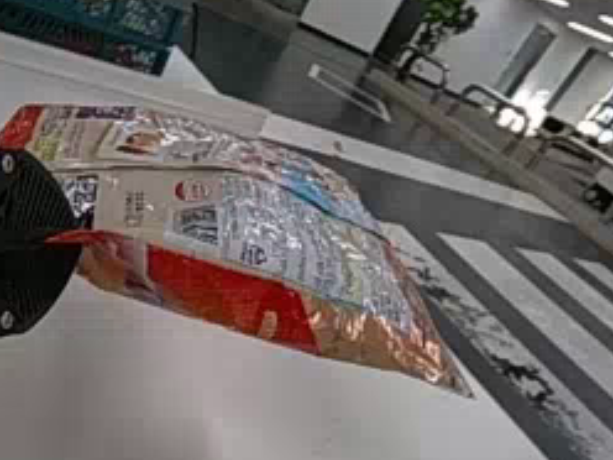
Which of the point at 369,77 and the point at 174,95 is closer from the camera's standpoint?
the point at 174,95

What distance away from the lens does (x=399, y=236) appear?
3110 millimetres

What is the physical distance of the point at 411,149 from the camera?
5.443m

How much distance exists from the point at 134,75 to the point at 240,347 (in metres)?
0.430

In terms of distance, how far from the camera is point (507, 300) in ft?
10.166

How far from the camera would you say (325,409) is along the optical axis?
373 mm

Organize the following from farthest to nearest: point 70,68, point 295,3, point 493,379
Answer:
point 295,3 > point 493,379 > point 70,68

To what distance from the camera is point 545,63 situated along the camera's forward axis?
11.539 metres

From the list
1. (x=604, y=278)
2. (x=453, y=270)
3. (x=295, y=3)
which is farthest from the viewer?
(x=295, y=3)

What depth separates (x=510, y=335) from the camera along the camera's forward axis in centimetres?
270.4

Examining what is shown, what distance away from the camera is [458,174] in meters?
5.509

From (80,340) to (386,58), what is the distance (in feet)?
37.528

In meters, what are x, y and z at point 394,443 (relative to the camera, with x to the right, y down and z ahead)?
(0.060, 0.149, 0.380)

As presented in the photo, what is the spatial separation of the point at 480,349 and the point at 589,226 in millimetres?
4374

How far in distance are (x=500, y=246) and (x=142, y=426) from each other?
3.979 m

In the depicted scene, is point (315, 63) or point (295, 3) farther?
point (295, 3)

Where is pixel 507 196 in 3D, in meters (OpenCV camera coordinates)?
(2.015, -0.336, 5.721)

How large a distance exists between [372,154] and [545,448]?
2.844m

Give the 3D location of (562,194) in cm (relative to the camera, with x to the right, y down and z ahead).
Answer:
(290.6, -40.9, 654.8)

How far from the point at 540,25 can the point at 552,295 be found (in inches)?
368.49

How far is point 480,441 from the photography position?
1.436 feet

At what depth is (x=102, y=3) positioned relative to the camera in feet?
2.089
